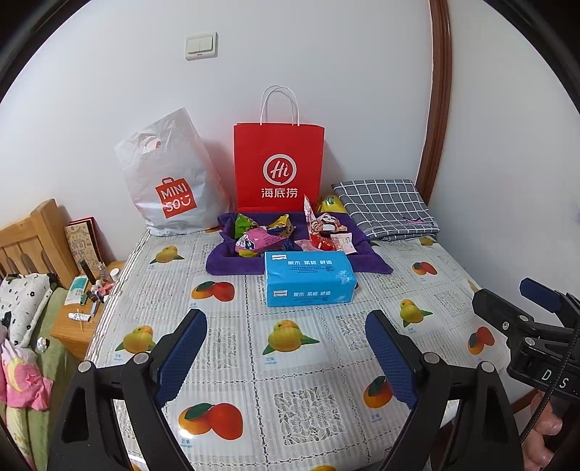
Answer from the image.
the red paper bag seen at (278, 167) depth (mm):
531
point (450, 193) camera depth (mm):
627
distance between the blue tissue pack seen at (308, 279) and the purple towel seen at (232, 263) (mm):
158
point (167, 234) observed depth (mm):
541
point-to-point distance point (426, 133)–the red paper bag seen at (278, 167) (mm):
608
range point (410, 262) to point (450, 193) (mm):
392
